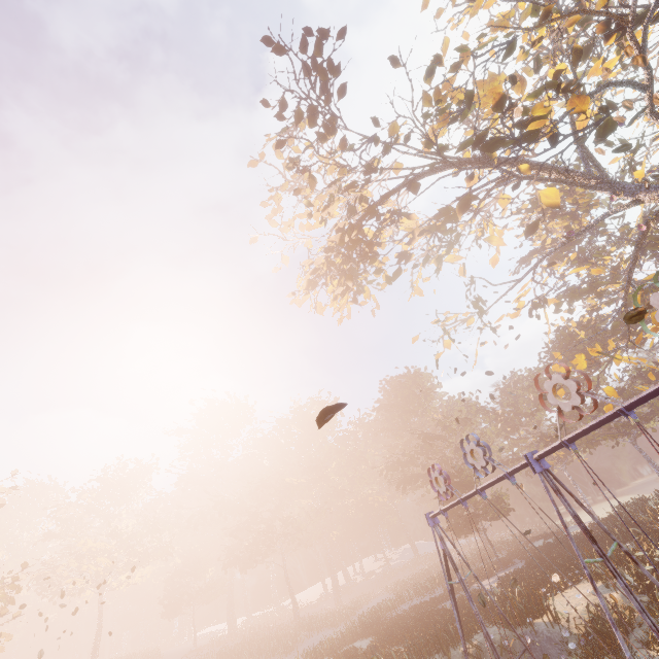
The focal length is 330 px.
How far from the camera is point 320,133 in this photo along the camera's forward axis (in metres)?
14.7

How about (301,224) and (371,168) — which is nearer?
(371,168)

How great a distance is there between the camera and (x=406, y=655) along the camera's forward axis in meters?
15.5

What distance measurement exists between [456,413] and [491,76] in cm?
4877

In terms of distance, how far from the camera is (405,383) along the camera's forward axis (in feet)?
172

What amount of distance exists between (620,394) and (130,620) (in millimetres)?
87620

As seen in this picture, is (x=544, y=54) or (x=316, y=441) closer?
(x=544, y=54)

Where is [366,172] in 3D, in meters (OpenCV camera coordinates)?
(1.86, -8.00, 16.78)

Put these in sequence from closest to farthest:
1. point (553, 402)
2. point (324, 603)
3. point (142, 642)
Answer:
point (553, 402)
point (324, 603)
point (142, 642)

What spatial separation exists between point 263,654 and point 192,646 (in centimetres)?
2820

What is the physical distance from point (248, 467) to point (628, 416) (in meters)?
66.6

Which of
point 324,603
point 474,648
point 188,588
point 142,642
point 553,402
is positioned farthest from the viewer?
point 142,642

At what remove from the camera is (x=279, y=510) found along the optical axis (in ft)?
172

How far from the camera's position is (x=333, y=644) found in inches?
1142

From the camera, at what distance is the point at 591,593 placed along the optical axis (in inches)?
591

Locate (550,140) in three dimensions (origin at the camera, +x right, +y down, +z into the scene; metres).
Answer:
(6.42, -5.49, 9.57)

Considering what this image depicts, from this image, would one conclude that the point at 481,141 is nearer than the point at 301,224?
Yes

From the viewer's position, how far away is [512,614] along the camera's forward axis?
1636cm

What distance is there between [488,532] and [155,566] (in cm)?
7176

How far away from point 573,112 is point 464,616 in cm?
2550

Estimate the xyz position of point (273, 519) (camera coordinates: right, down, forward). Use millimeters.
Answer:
(-8936, 30252, 52469)

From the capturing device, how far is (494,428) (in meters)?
48.2

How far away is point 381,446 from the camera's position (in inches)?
2800
